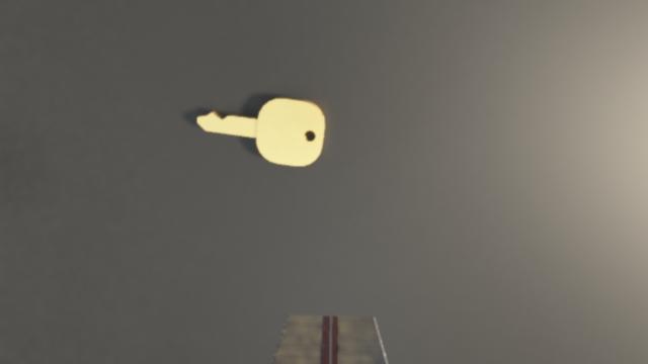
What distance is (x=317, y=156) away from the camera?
0.145 m

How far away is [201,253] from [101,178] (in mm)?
47

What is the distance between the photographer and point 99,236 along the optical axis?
0.163m

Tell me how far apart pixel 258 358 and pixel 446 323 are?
0.270 ft

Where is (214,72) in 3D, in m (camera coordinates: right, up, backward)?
(-0.037, 0.037, -0.140)

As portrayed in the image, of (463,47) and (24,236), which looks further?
(24,236)

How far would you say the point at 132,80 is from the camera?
0.142 meters

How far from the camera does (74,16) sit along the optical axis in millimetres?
135

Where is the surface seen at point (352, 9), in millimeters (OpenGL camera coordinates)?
(9, 55, -132)

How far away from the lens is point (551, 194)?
151 millimetres

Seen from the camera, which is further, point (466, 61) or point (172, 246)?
point (172, 246)

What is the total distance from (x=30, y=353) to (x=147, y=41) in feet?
0.496

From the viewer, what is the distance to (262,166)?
0.151 metres

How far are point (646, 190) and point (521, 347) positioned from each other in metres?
0.079

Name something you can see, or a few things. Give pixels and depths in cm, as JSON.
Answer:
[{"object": "key", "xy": [276, 129], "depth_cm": 14.2}]

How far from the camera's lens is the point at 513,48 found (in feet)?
0.439

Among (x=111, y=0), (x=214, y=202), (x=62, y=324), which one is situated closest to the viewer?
(x=111, y=0)

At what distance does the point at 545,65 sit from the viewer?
135 mm
